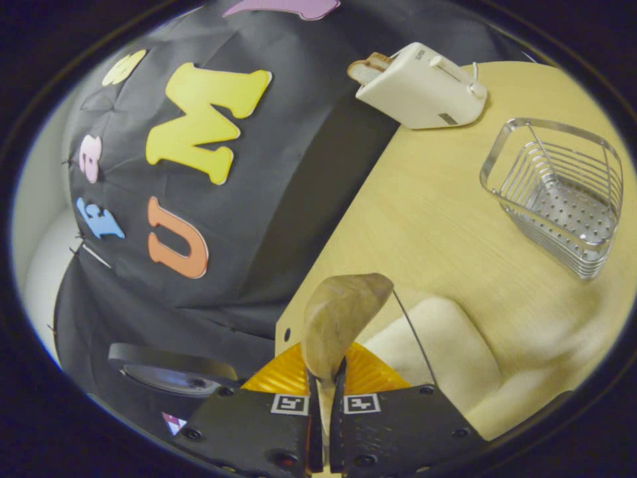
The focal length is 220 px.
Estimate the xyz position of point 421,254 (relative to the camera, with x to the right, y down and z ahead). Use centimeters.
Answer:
(15.5, 2.4, 30.5)

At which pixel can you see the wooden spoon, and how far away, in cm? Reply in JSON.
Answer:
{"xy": [334, 318], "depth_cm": 8.9}

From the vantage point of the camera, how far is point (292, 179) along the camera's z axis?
0.544 metres

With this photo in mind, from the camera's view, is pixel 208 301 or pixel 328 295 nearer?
pixel 328 295

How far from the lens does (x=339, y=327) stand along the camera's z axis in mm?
89

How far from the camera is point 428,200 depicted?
0.334m

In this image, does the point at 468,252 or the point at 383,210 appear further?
the point at 383,210

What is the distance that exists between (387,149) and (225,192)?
0.466 meters

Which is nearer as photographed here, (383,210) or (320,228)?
(383,210)

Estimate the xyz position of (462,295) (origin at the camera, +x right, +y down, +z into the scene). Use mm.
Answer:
(169, 70, 209)

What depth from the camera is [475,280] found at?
198 millimetres

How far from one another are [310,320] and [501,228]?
0.796ft

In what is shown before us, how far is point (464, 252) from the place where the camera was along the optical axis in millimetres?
229

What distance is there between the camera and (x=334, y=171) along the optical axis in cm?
54.1

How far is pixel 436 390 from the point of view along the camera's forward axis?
0.058 meters

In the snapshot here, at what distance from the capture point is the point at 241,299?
0.846 meters

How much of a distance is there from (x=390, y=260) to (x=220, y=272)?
24.62 inches

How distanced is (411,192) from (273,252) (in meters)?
0.475

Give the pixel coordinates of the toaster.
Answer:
[417, 86]
